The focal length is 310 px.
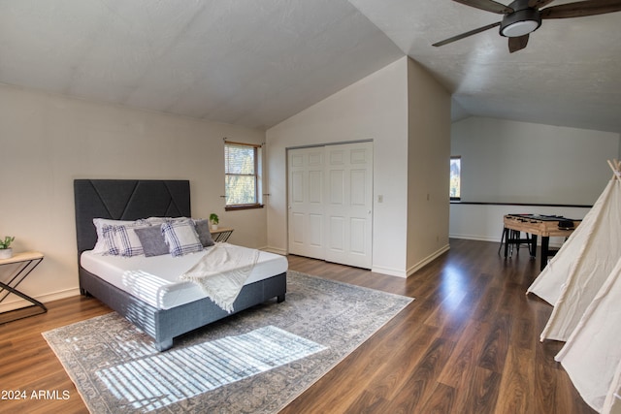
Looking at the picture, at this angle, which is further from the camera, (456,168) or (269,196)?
(456,168)

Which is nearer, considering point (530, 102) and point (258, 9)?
point (258, 9)

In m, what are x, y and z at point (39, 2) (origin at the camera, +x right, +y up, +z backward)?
(-2.10, 1.59, -2.44)

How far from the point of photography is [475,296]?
381 centimetres

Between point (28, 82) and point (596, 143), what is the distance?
9.72 metres

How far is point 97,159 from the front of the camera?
155 inches

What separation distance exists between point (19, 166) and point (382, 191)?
174 inches

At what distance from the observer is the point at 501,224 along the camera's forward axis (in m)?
7.21

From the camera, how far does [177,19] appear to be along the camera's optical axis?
2875mm

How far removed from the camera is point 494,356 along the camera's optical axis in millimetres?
2500

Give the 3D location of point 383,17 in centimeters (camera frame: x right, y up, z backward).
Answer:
(78, 201, -334)

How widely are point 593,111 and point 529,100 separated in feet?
3.53

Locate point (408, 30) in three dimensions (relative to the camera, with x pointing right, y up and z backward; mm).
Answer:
(1103, 1978, -3525)

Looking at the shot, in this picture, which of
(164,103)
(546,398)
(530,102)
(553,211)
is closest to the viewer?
(546,398)

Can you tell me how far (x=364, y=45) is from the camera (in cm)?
387

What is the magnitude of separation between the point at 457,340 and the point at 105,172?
14.4 feet

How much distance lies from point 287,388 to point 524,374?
5.57 feet

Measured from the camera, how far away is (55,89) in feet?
11.5

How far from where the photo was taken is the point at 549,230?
4613 millimetres

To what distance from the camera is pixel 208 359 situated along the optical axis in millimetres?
2475

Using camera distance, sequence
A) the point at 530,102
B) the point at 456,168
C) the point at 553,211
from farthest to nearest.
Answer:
the point at 456,168
the point at 553,211
the point at 530,102

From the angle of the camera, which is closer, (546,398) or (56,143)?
(546,398)

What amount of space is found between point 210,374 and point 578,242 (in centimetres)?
376
